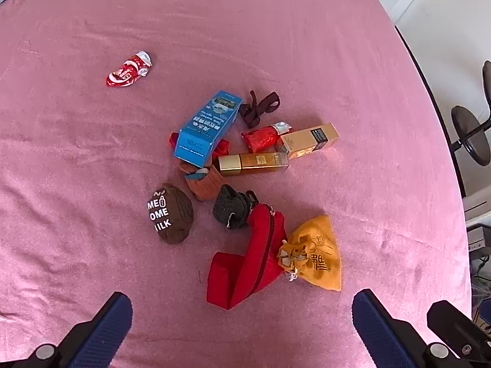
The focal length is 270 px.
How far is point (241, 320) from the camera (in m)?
0.369
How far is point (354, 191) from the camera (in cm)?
48.7
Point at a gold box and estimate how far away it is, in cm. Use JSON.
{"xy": [310, 139], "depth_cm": 46.0}
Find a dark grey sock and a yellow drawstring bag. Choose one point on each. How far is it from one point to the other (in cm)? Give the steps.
Dark grey sock: pixel (234, 207), depth ~ 36.4 cm
Yellow drawstring bag: pixel (315, 255), depth ~ 37.9 cm
Offset in the image plane ~ 13.2 cm
Depth offset = 37.9 - 36.4 = 1.5 cm
Straight-line distance = sqrt(offset in the image plane**2 + depth offset**2) = sqrt(13.2**2 + 1.5**2) = 13.3 cm
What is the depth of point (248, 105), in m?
0.462
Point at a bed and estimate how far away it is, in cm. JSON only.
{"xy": [18, 187], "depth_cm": 35.2}
